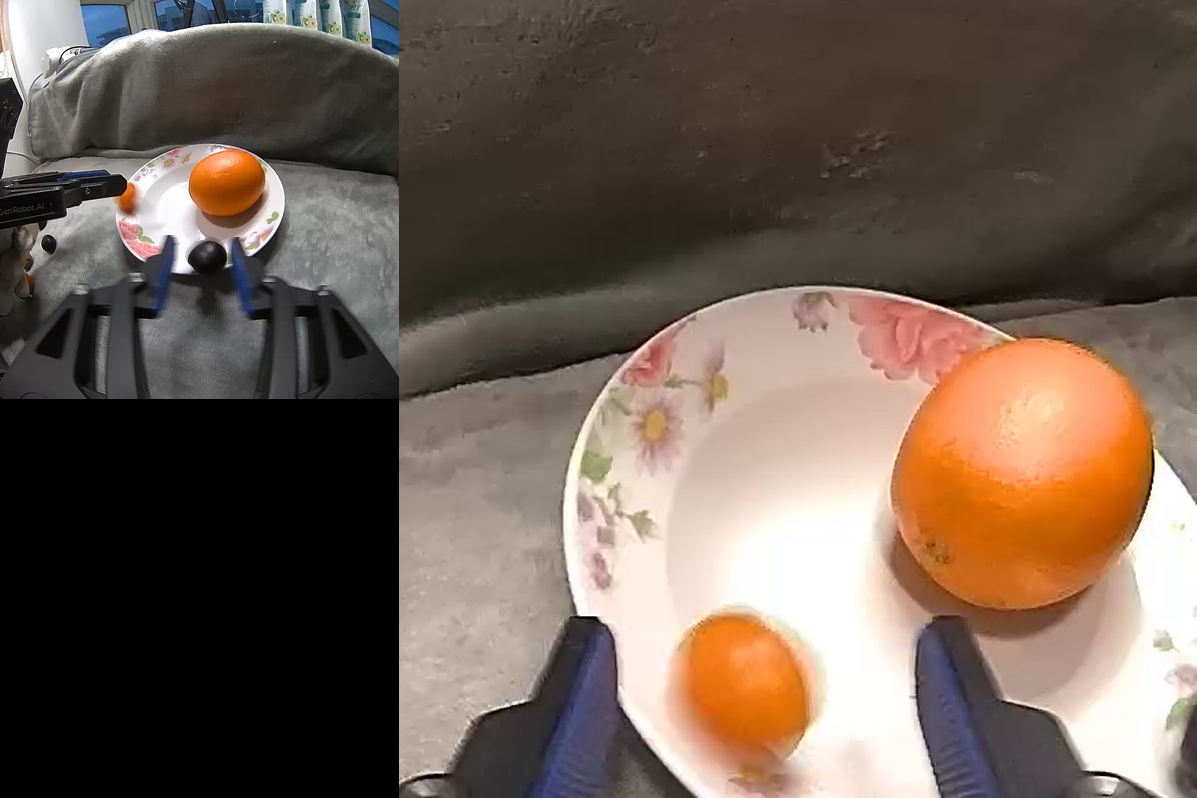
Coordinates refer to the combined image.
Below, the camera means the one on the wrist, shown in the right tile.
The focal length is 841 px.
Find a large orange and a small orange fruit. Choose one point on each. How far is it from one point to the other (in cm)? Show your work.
Large orange: pixel (1024, 472), depth ≈ 17.8 cm
Small orange fruit: pixel (746, 686), depth ≈ 13.9 cm
Offset in the image plane ≈ 6.9 cm
Depth offset = 17.8 − 13.9 = 3.9 cm
Distance = √(offset in the image plane² + depth offset²) = √(6.9² + 3.9²) = 7.9 cm
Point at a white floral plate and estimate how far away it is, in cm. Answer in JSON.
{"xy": [757, 458], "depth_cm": 21.9}
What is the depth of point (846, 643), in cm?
19.7
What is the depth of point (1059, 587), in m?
0.189
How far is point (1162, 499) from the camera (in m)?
0.228
